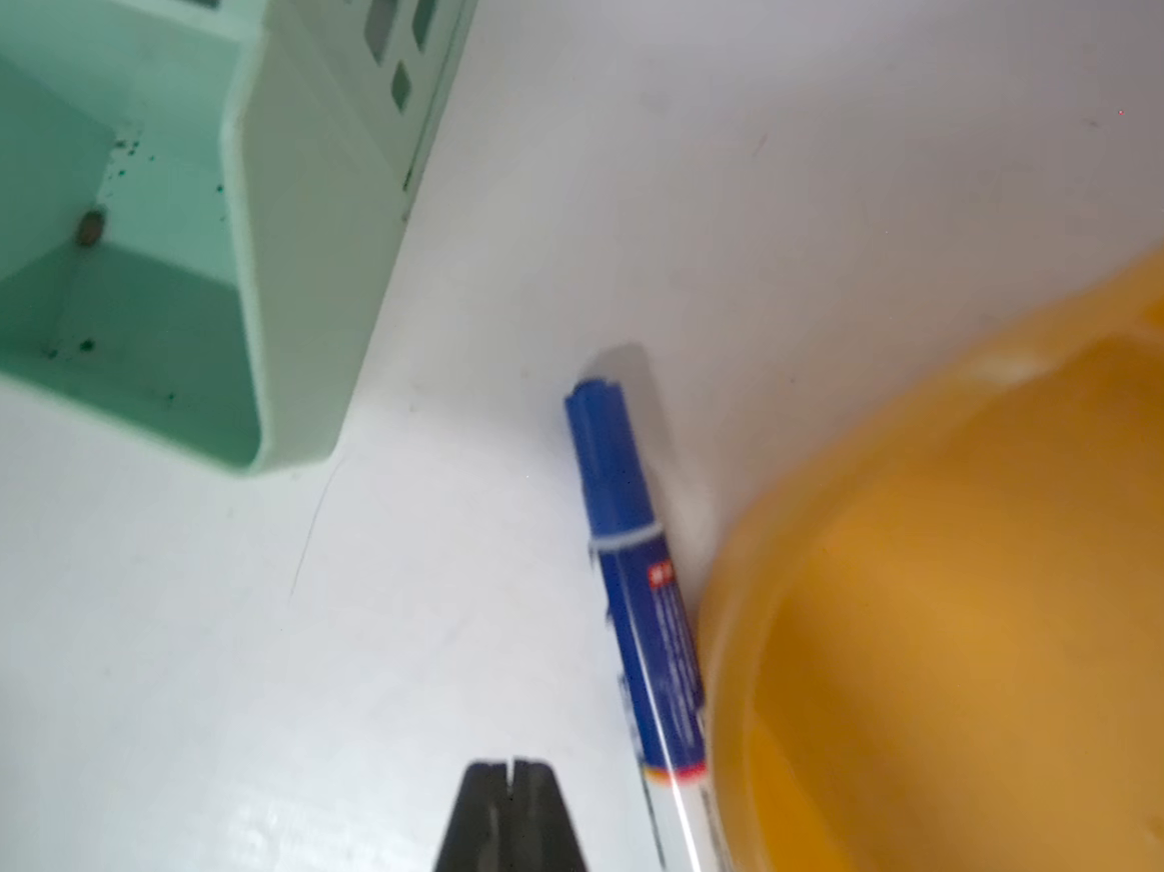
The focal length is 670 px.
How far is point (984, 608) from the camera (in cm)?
15.7
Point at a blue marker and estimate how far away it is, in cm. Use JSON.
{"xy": [625, 533], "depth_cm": 15.3}
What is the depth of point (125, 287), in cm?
17.4
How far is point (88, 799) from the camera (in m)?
0.175
